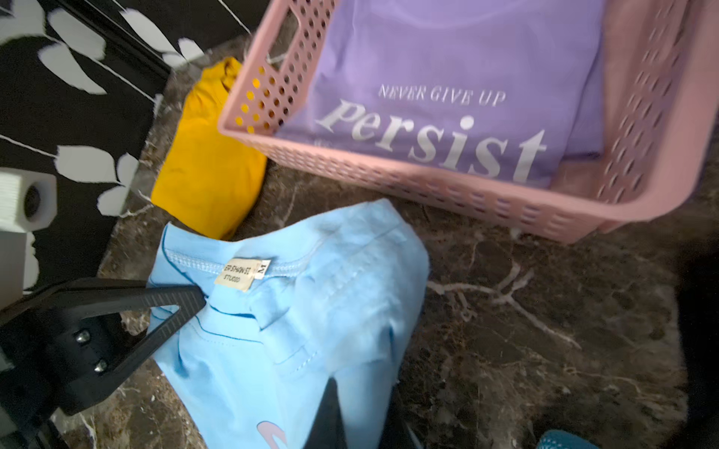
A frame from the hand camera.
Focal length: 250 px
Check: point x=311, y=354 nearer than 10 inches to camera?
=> Yes
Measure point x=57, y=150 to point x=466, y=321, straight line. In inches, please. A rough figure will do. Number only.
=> 29
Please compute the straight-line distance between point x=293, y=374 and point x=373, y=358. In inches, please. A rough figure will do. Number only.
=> 2
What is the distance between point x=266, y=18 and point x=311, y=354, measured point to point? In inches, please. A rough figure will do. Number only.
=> 12
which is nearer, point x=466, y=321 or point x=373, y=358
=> point x=373, y=358
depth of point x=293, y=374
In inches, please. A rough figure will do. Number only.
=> 5
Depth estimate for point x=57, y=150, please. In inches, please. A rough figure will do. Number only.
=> 19
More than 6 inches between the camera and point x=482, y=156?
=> Yes
